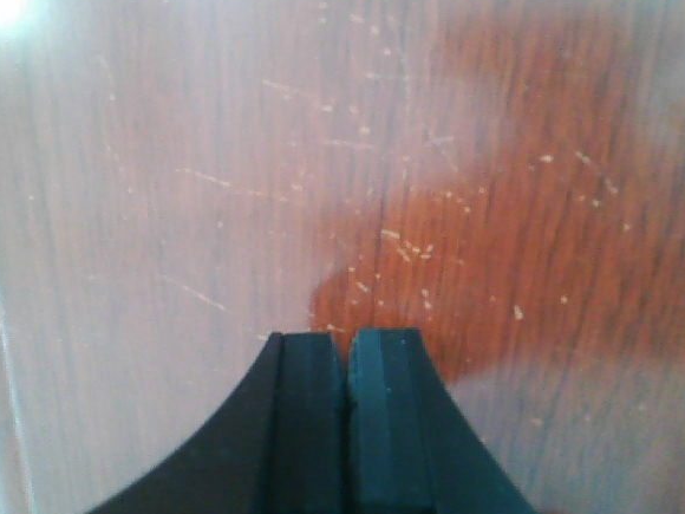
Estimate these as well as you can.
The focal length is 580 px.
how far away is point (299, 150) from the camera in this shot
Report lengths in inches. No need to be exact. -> approx. 4 inches
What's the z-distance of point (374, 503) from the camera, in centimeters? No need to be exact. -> approx. 7 centimeters
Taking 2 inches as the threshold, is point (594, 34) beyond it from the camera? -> yes
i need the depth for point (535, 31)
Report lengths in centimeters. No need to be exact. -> approx. 9 centimeters
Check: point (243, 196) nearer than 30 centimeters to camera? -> yes
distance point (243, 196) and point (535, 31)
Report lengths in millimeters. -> approx. 62 millimeters
